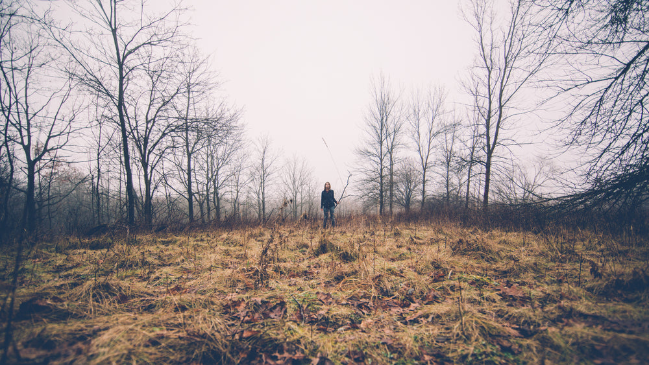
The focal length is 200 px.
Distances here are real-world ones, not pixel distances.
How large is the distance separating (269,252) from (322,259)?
3.82 ft

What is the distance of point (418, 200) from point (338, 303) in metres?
21.7

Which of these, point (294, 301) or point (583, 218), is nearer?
point (294, 301)

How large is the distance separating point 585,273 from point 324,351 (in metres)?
3.57

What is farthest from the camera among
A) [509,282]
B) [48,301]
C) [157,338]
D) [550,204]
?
[550,204]

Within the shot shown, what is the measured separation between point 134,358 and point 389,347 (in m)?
1.84

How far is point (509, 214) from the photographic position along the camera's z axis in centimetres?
586

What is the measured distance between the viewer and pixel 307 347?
167cm

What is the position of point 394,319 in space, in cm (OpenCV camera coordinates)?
(69, 135, 201)

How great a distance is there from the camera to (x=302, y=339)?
172 centimetres

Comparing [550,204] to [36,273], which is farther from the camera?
[550,204]

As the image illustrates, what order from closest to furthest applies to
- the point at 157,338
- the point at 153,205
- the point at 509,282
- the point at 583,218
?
the point at 157,338 < the point at 509,282 < the point at 583,218 < the point at 153,205

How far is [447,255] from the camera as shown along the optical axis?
368 centimetres

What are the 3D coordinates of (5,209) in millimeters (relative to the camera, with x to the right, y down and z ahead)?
(-8070, 690, 5152)

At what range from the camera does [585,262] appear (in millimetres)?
3066

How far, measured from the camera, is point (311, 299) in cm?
237

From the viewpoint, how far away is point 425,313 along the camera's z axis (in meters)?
2.07

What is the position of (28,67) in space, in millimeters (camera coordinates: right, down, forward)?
(-11125, -4323, 7664)

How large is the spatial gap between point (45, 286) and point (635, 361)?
5269 millimetres

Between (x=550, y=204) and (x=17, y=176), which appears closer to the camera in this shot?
(x=550, y=204)

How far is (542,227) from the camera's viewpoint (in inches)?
200

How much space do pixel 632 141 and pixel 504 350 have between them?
440 cm

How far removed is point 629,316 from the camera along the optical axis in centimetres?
172
